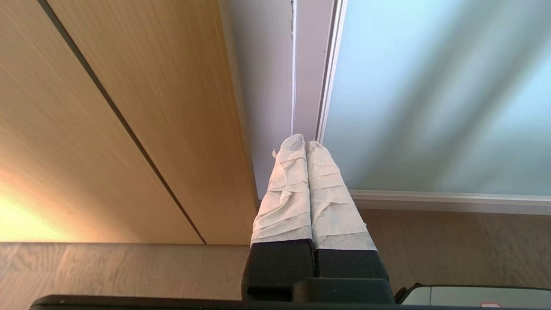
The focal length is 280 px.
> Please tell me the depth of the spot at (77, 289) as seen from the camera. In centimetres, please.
About 71.7 centimetres.
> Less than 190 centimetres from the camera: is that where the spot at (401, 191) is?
yes
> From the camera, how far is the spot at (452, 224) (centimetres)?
Looks like 84.0 centimetres.
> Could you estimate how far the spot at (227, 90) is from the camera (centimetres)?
Approximately 31.9 centimetres.
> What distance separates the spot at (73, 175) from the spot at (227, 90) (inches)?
Close to 12.6 inches.
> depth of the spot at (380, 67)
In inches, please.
The spot at (380, 67) sits about 18.2 inches away.
